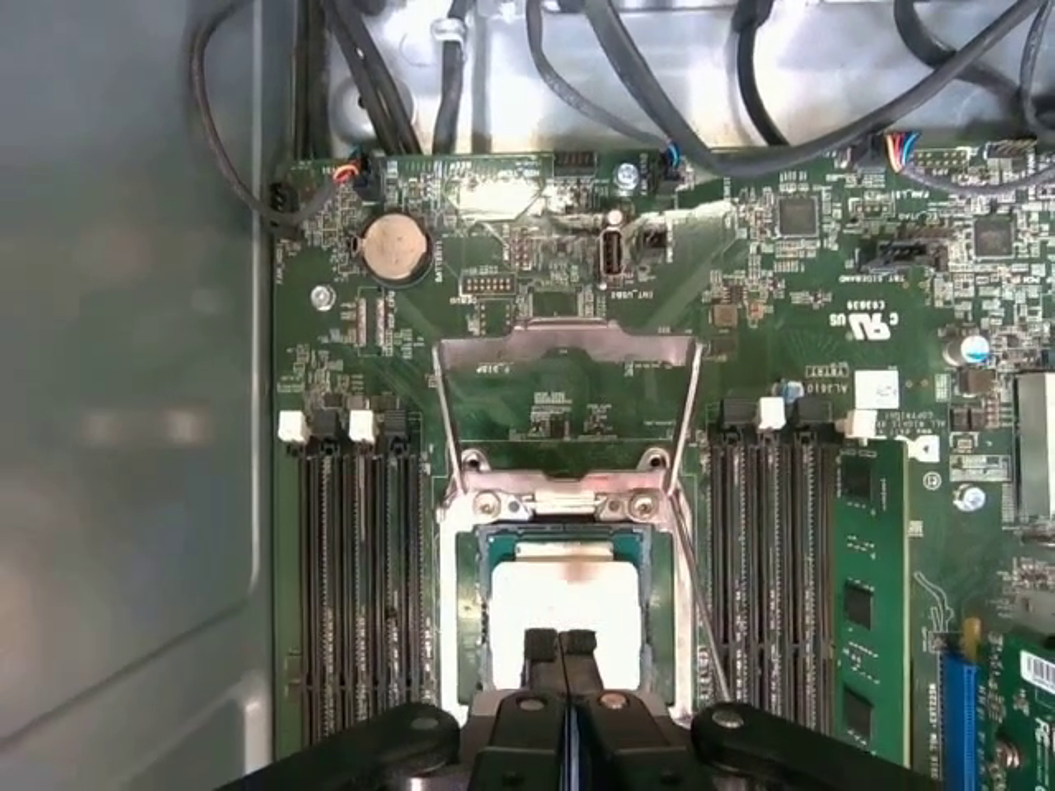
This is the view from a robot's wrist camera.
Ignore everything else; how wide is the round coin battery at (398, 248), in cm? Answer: About 2.3cm.
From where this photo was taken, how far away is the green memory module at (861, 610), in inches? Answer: I'd say 6.9in.
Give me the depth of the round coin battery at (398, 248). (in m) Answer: About 0.197m from the camera.
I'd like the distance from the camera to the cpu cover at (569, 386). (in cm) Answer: About 20.0cm from the camera.
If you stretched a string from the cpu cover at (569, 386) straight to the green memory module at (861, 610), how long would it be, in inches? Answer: 4.0in or so.
